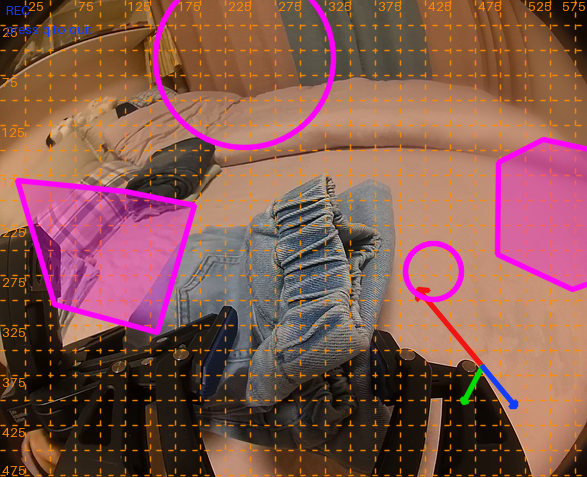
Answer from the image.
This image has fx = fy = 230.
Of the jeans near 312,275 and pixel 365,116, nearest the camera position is the jeans near 312,275.
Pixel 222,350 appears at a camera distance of 8.9 cm.
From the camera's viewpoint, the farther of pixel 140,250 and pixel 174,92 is pixel 174,92.
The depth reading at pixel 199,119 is 88.9 cm.
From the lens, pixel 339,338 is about 7.6 cm away.
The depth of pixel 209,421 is 10.7 cm.
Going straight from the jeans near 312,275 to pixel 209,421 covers 11.6 cm.
